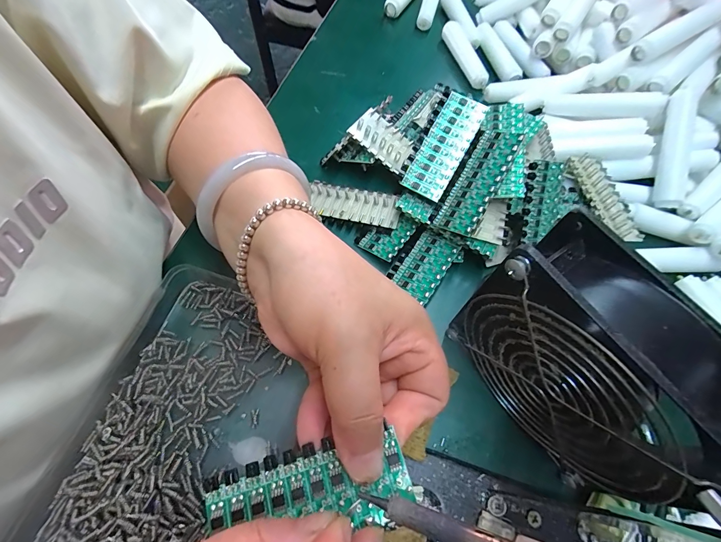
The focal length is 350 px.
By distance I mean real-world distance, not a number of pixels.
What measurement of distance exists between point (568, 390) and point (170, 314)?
24.3 cm

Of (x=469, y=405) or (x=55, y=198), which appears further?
(x=469, y=405)

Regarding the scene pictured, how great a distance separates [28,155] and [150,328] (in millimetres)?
125

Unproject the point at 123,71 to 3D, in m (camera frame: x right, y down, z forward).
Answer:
(-0.125, -0.105, 0.185)

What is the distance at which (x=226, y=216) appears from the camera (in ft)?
0.617

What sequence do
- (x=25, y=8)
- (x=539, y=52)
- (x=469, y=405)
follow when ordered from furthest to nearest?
1. (x=539, y=52)
2. (x=469, y=405)
3. (x=25, y=8)

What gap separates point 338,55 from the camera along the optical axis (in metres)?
0.377

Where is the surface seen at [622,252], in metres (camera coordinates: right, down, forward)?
(0.106, -0.007, 0.142)

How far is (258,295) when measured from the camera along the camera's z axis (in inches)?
6.44

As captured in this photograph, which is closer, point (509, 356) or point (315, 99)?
point (509, 356)

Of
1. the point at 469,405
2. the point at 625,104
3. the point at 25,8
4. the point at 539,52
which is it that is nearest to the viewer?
the point at 25,8

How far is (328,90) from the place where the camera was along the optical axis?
0.352 metres

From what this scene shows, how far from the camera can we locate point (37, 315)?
158 mm

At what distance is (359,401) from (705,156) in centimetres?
32.3

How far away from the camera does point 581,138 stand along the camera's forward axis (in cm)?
29.4

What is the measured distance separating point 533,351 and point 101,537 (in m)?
0.238

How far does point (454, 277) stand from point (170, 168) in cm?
22.2

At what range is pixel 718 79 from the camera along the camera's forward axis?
26.1 centimetres

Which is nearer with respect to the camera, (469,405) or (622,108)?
(469,405)

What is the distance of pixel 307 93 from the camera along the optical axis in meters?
0.347

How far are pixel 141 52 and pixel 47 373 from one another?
17.1cm

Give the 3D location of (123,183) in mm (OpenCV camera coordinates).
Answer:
(-141, -52, 210)

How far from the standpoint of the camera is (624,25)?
0.281 metres
